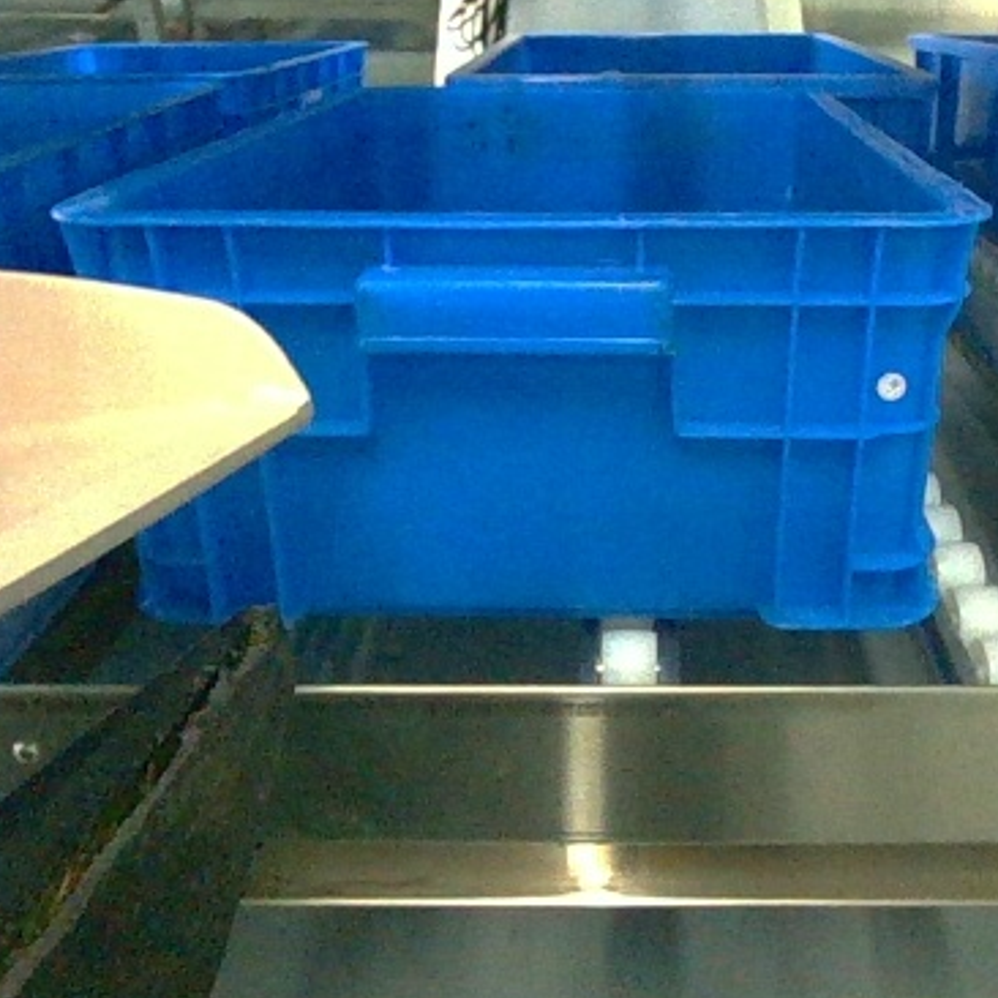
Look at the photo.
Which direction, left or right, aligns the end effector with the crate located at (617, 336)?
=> Left for the crate located at (617, 336).
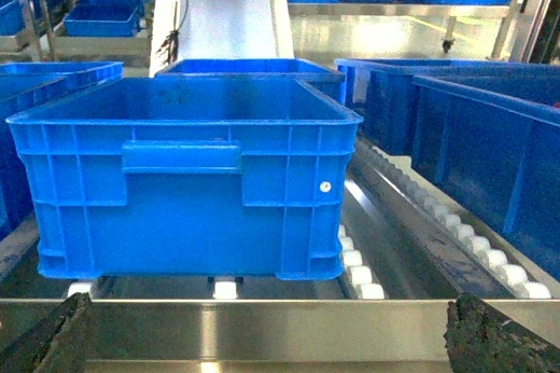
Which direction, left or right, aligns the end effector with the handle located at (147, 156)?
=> Left for the handle located at (147, 156).
